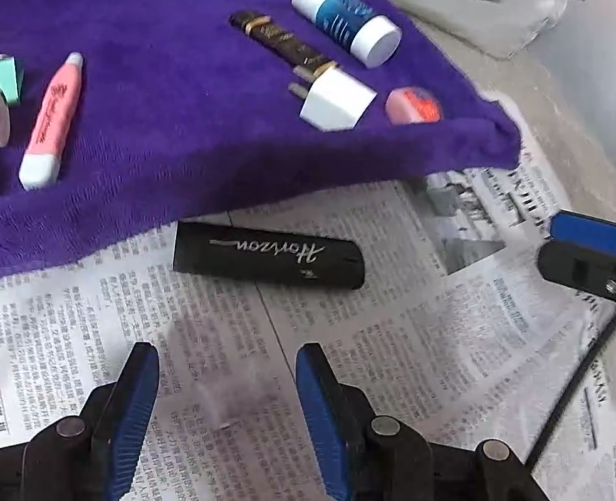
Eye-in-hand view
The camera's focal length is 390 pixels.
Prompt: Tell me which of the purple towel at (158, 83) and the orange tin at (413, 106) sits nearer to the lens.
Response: The purple towel.

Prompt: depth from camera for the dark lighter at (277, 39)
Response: 0.212 m.

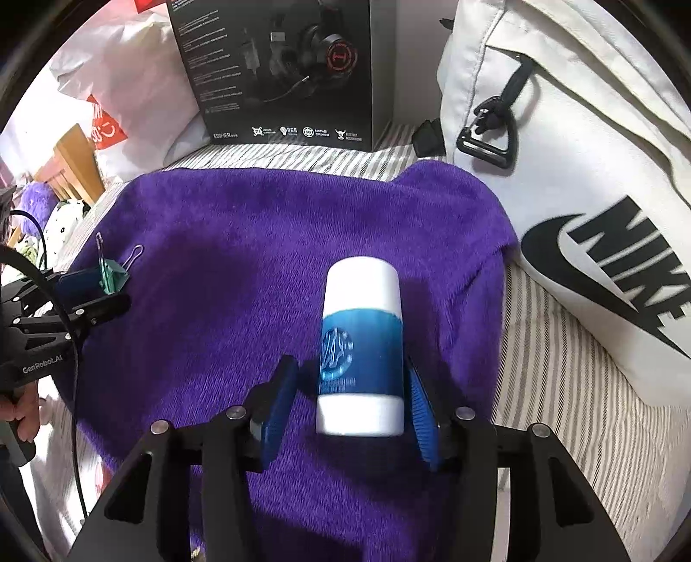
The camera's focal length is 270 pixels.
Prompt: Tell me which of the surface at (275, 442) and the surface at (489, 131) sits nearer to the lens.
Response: The surface at (275, 442).

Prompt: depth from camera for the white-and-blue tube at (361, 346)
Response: 0.099 m.

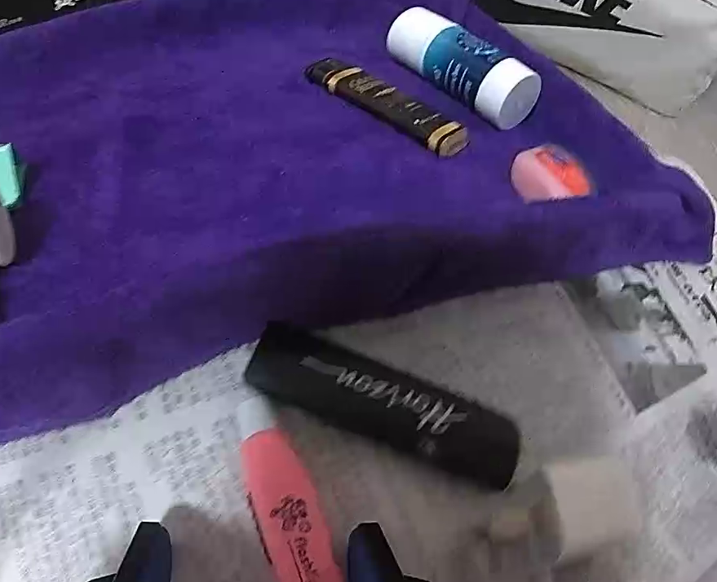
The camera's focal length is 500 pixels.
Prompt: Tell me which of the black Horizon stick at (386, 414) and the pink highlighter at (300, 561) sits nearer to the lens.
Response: The pink highlighter.

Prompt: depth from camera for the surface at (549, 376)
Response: 0.161 m.

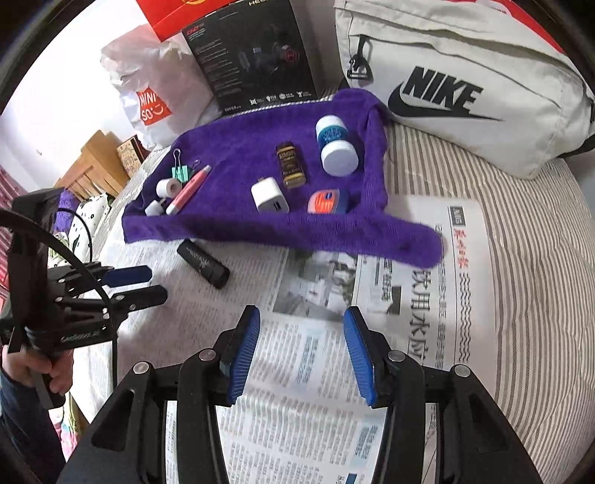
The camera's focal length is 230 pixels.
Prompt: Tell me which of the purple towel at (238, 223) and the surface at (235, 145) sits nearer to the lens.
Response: The purple towel at (238, 223).

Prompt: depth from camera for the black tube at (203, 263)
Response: 0.205 m.

